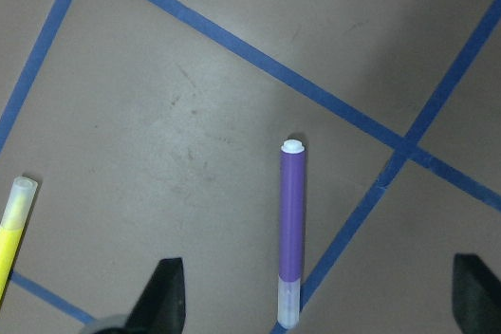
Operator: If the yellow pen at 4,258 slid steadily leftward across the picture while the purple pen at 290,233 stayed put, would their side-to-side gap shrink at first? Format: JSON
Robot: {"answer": "no"}
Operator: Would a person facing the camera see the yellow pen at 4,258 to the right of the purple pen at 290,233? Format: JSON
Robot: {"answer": "yes"}
